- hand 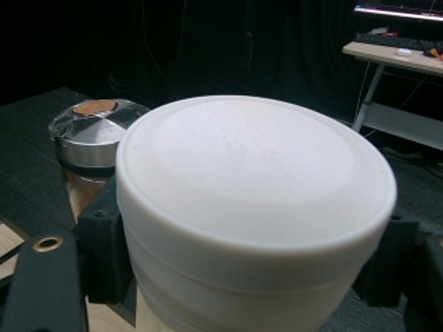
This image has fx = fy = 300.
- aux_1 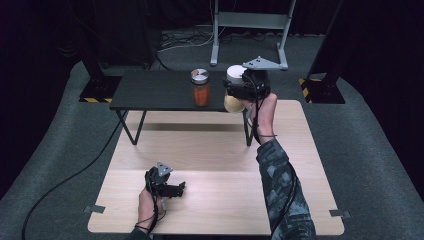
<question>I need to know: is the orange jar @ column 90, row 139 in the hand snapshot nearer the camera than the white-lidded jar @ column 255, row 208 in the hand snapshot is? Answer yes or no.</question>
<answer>no</answer>
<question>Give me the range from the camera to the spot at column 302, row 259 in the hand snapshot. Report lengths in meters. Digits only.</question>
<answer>0.051</answer>
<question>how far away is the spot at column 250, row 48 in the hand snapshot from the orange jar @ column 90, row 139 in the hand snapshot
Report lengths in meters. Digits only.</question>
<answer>1.526</answer>
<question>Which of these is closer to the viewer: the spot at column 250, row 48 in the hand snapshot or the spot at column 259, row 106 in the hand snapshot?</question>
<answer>spot at column 259, row 106 in the hand snapshot</answer>
